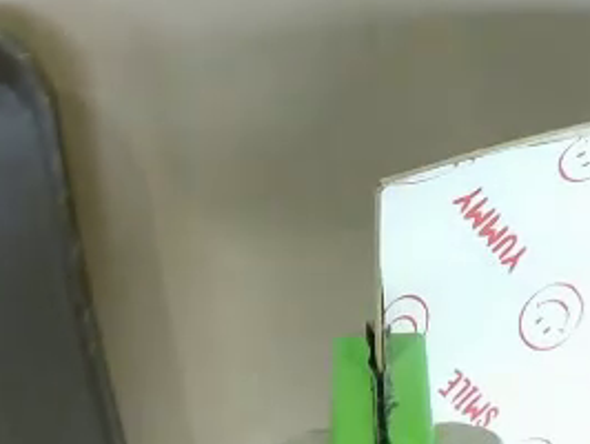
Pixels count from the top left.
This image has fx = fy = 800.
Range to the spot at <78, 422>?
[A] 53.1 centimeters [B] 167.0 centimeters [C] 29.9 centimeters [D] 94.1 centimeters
C

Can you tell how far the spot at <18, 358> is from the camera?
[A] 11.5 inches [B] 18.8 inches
A

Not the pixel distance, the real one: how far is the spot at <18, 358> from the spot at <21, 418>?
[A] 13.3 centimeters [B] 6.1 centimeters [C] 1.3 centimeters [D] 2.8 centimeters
D

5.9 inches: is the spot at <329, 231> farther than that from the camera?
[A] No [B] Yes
B

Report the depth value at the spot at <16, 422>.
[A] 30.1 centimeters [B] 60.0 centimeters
A

